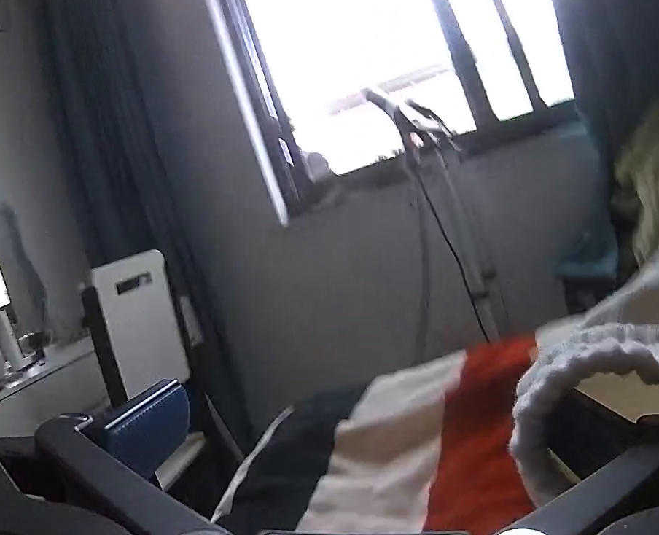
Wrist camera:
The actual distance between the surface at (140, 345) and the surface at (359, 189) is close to 0.97 metres.
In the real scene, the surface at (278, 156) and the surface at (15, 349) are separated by 1.17 metres, point to point.
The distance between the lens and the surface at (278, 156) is 2.04 metres.
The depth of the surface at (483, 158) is 1.74 metres.
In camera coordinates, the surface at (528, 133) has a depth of 1.75 metres.
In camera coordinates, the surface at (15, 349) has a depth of 1.36 metres.
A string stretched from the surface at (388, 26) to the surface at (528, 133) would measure 0.65 metres.
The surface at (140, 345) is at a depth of 1.27 metres.
